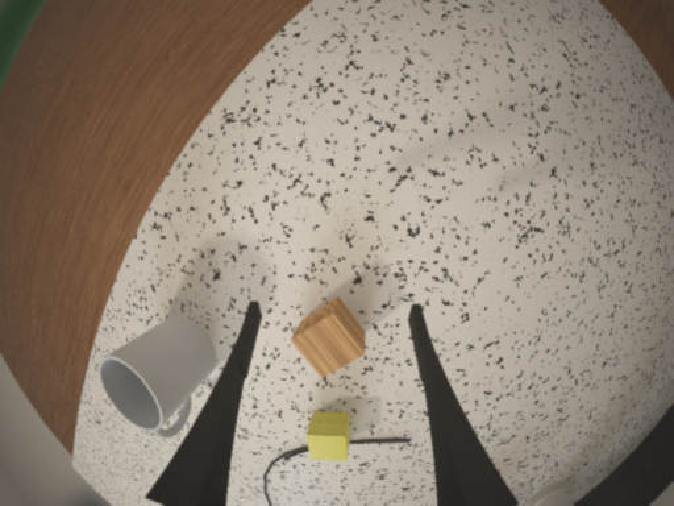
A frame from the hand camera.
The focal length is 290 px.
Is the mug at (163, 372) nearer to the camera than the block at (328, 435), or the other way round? The mug
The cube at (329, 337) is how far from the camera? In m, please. Approximately 0.214 meters
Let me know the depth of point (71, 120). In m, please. Approximately 1.243 meters
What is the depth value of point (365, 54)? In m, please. Approximately 0.214 meters
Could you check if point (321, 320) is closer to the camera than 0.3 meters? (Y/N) Y
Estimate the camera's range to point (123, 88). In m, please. Approximately 1.173 meters
